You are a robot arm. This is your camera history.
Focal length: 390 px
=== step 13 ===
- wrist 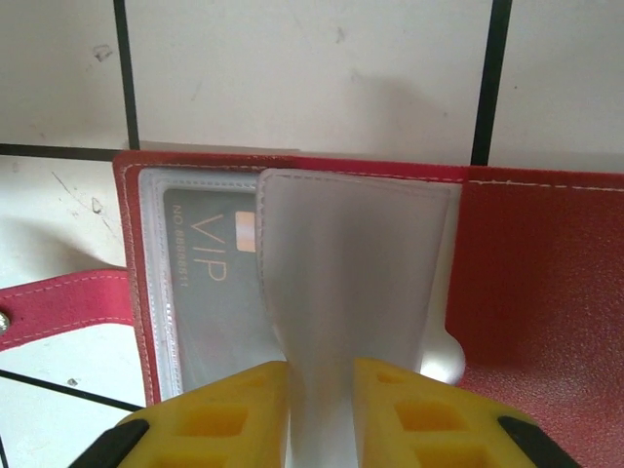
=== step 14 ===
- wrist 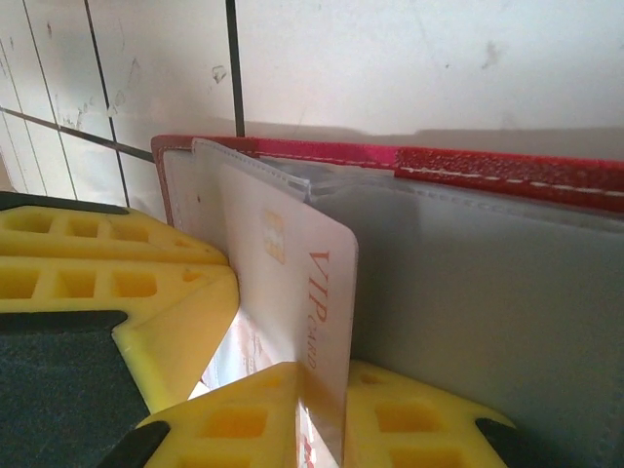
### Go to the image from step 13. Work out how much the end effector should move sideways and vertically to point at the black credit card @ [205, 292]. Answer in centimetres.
Move 3.3 centimetres left and 0.8 centimetres up.

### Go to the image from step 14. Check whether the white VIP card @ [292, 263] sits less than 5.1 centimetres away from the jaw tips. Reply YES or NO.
YES

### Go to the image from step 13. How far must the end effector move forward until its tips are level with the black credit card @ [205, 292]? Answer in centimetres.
Approximately 2.5 centimetres.

